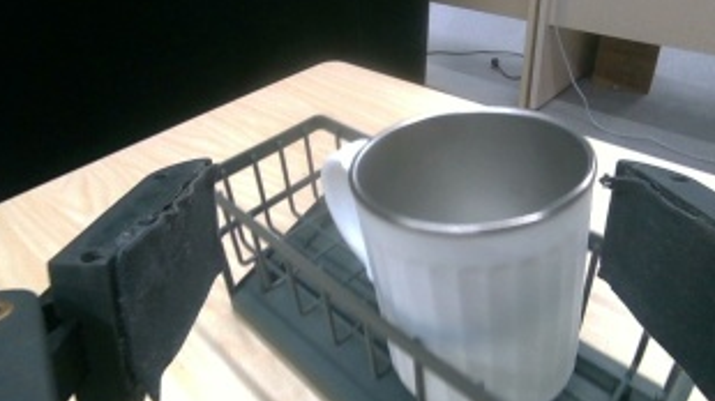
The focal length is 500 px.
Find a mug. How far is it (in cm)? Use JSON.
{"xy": [457, 194], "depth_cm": 22.5}
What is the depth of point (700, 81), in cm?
189.1
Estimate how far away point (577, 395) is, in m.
0.218
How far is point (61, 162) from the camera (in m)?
0.933
